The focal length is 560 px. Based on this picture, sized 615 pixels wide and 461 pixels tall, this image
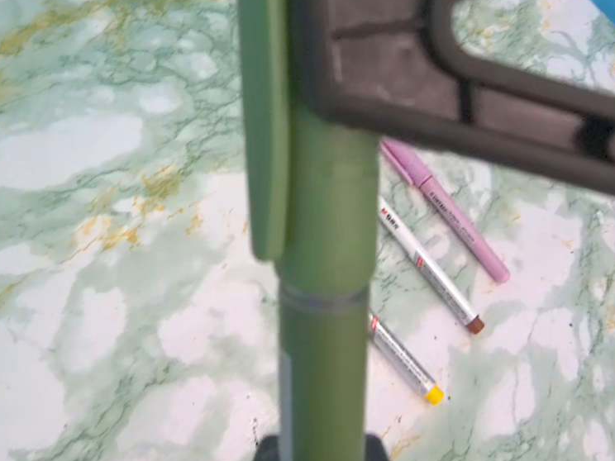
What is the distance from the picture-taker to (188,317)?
29.7 centimetres

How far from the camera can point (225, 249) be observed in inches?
12.57

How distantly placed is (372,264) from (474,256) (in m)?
0.327

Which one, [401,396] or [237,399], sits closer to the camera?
[237,399]

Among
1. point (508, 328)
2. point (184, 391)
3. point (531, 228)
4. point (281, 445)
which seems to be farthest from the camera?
point (531, 228)

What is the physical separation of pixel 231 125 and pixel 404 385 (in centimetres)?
17.9

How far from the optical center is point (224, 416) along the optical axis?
0.284 meters

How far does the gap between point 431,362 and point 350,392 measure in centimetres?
27.8

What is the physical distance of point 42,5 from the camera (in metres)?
0.346

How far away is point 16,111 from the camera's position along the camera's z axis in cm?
31.2

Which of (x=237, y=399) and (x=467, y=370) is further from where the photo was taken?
(x=467, y=370)

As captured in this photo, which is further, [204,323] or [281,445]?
[204,323]

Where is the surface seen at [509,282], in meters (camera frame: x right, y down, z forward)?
(0.136, 0.030, 0.377)

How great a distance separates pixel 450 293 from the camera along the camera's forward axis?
347 millimetres

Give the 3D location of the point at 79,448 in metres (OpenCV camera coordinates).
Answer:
(-0.098, 0.086, 0.260)

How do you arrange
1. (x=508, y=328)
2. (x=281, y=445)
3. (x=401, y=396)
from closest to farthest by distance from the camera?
(x=281, y=445) → (x=401, y=396) → (x=508, y=328)

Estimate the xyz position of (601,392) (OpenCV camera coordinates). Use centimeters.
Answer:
(18.6, 9.3, 36.3)

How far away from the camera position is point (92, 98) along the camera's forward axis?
1.084 ft

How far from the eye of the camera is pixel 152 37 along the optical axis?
363mm

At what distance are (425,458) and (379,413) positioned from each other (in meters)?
0.031

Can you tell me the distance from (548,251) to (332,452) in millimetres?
370

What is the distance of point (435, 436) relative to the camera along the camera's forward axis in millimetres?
316

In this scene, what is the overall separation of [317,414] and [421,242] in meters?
0.308
